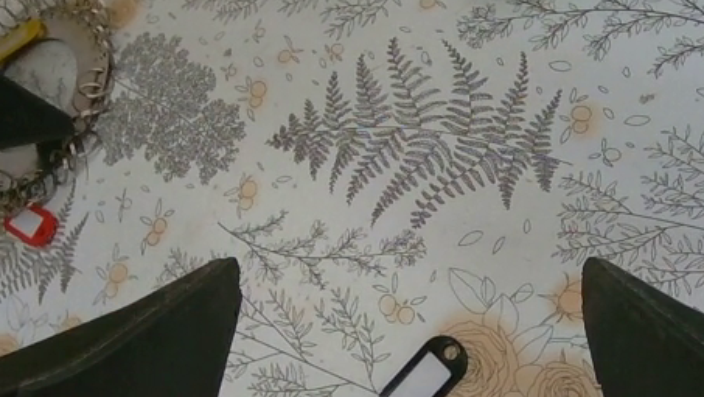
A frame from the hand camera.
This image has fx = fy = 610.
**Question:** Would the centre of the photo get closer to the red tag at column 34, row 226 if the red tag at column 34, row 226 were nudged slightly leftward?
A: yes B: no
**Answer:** B

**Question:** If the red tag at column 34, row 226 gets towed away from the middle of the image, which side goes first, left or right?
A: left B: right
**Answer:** A

